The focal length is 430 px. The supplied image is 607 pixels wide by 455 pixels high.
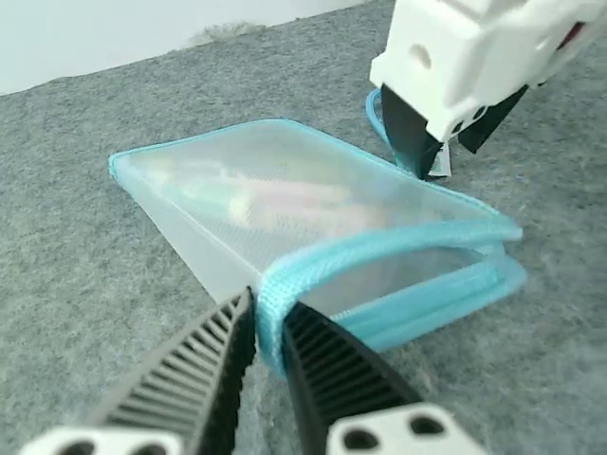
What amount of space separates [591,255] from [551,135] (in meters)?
0.08

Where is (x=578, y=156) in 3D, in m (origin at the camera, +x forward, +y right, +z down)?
(0.234, 0.150, -0.040)

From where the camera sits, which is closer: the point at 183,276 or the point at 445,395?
the point at 445,395

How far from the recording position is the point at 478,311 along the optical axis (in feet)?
0.64

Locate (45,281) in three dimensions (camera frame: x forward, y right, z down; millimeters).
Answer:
(251, -151, 29)

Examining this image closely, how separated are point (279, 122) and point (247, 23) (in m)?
0.16

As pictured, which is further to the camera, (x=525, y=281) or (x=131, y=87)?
(x=131, y=87)

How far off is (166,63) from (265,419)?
0.32m

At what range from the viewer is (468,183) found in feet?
0.78

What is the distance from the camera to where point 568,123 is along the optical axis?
24.9cm

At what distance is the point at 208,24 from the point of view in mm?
393

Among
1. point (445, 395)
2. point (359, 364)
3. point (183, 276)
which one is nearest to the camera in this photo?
point (359, 364)

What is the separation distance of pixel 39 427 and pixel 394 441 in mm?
198

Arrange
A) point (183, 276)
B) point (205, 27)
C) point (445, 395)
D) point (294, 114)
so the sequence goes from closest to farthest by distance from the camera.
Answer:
point (445, 395) → point (183, 276) → point (294, 114) → point (205, 27)

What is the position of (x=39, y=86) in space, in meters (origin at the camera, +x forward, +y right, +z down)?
(0.388, -0.238, -0.130)

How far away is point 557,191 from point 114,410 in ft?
0.74

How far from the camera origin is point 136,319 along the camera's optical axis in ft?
0.74

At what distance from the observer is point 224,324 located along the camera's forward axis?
0.11m

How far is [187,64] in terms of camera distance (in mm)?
378

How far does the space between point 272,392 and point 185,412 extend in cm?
11.3

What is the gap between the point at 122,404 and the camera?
80mm

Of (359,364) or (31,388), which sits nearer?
(359,364)

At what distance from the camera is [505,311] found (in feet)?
0.63
